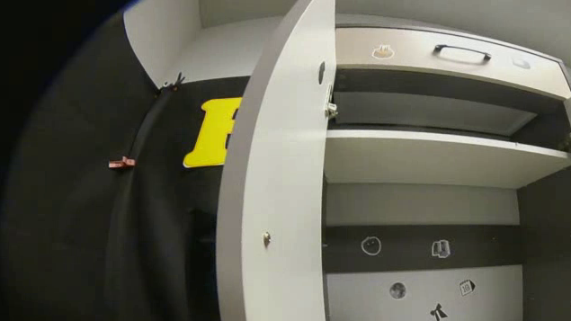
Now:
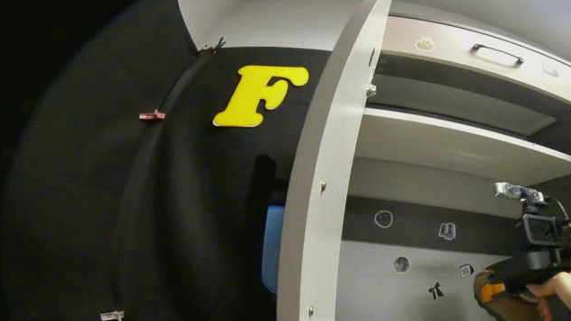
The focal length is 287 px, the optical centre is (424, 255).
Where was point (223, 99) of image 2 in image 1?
[190, 138]
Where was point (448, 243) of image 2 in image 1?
[443, 261]
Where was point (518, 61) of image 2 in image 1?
[485, 57]
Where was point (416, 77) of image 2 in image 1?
[383, 90]
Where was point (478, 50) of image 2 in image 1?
[441, 51]
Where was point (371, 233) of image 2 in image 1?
[361, 262]
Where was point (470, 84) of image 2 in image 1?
[440, 89]
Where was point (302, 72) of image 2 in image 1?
hidden
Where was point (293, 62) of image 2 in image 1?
hidden
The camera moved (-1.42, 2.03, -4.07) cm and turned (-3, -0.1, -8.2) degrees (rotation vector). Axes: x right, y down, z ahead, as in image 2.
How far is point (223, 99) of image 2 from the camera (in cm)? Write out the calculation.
Same point in image 1: (190, 138)
Lens distortion: too large to triangulate
Depth ~ 63.6 cm
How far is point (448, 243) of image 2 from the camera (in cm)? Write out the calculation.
Same point in image 1: (443, 261)
Lens distortion: small
With the camera's turn undone = (443, 261) rotated by (3, 0.1, 8.2) degrees = (444, 249)
Parallax in y = 249 - 243 = 6 px, too small to triangulate
Depth ~ 72.7 cm
